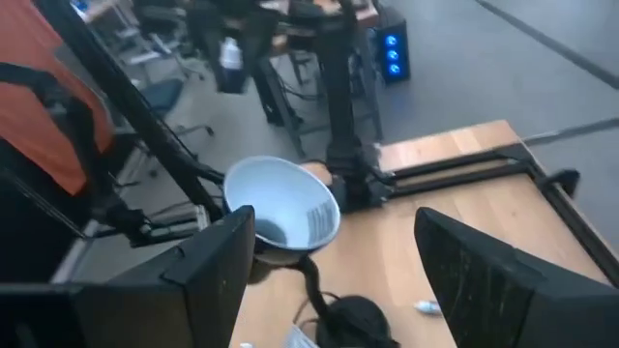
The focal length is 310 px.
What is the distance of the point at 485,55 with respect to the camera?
2.603 m

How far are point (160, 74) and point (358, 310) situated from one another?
3914 mm

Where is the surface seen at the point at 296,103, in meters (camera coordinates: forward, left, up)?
(2.645, 0.090, 0.586)

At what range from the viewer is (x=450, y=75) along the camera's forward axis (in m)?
2.527

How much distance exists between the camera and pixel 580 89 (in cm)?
199.7

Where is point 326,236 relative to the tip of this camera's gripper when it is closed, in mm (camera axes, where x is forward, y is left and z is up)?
(222, -10, -47)

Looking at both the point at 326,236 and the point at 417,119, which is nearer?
the point at 326,236

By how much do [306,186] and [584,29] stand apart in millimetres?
3197

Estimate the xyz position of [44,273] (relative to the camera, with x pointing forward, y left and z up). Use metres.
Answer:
(2.202, 1.855, -0.705)

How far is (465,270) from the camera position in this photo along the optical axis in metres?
0.078

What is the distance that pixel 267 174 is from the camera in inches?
14.55

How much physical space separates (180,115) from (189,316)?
3733mm

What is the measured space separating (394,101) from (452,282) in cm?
257.5

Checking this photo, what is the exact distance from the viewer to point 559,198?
600 millimetres

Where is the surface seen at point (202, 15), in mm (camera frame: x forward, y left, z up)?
(296, 99, 150)

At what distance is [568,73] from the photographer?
2.135 metres

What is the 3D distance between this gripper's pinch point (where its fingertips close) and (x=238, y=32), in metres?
0.263

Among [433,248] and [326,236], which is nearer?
[433,248]

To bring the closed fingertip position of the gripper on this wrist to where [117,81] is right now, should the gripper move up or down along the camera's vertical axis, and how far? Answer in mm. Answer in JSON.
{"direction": "up", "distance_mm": 185}

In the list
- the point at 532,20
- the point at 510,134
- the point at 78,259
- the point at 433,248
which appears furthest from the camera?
the point at 532,20

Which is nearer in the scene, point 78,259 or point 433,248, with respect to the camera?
point 433,248

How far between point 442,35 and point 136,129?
127.75 inches

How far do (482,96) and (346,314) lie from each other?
7.281ft

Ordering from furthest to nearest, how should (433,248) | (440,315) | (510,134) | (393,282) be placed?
(510,134)
(393,282)
(440,315)
(433,248)

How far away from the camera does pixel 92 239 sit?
8.281 feet

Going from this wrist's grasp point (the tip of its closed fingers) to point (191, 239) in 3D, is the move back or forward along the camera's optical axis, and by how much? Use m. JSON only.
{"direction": "back", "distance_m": 0.030}

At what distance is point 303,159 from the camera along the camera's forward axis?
2252 mm
